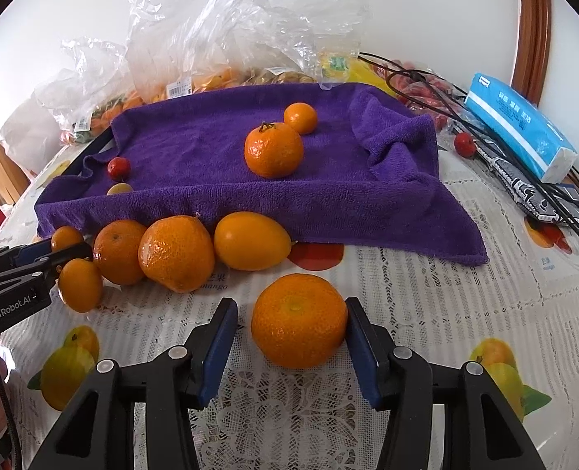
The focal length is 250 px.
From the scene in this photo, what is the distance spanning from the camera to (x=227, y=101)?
0.276 meters

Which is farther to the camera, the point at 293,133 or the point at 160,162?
the point at 160,162

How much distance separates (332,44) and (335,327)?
0.317 m

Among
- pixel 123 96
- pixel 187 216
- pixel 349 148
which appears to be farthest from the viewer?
pixel 123 96

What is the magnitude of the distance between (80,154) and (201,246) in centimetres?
24.2

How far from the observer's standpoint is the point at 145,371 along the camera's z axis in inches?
2.60

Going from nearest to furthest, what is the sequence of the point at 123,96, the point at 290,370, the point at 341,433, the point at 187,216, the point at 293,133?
the point at 341,433
the point at 290,370
the point at 187,216
the point at 293,133
the point at 123,96

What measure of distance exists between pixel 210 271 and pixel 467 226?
0.155 meters

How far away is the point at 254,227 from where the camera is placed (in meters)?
0.128

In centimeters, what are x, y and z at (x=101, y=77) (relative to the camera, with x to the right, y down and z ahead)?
(-25.8, -22.0, 22.4)

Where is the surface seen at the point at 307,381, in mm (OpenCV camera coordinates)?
(8, 66, 101)

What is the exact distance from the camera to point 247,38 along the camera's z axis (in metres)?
0.258

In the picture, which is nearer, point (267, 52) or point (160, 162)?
point (160, 162)

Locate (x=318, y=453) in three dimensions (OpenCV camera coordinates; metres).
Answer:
(0.012, 0.091, 0.076)

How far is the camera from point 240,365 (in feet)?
0.352

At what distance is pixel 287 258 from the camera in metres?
0.146

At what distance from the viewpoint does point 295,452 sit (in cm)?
7.7

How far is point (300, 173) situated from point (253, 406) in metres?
0.160

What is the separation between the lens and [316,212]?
136 mm

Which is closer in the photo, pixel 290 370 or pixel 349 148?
pixel 290 370

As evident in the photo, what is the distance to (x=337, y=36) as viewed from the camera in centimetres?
22.8

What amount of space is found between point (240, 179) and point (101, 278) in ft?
0.412

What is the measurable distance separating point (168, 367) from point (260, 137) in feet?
0.497
